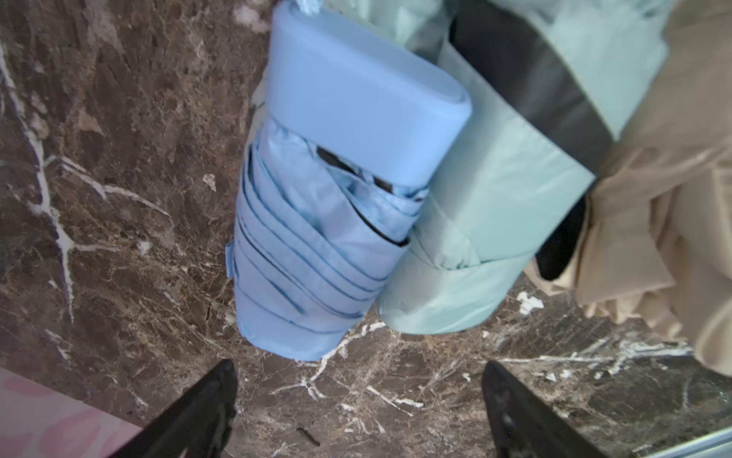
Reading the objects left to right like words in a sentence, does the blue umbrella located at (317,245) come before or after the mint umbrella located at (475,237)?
Before

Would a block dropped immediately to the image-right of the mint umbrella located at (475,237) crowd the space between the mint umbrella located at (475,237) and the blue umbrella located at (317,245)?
No

